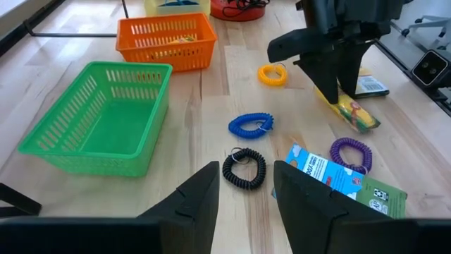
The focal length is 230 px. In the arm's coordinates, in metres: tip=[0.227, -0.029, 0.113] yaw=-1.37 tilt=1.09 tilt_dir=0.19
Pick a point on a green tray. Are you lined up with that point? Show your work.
Green tray: at (93, 136)
Going straight down, the gripper lands at: (235, 248)
Error right in the image: about -0.176 m
Error up in the image: about 0.127 m
Image right, in the arm's axes = (cos(yaw), sin(yaw)) = (cos(-1.37), sin(-1.37)) = (0.199, -0.980)
Image up, in the arm's axes = (-sin(yaw), cos(yaw)) = (0.980, 0.199)
Move = error right * image right + error up * image up = -0.176 * (0.199, -0.980) + 0.127 * (0.980, 0.199) = (0.089, 0.198) m
Goal = tip + move = (0.227, -0.029) + (0.089, 0.198) = (0.316, 0.169) m
Length of the move = sqrt(0.089^2 + 0.198^2) = 0.217 m
Lined up (within 0.02 m)? 0.217 >= 0.02, so no
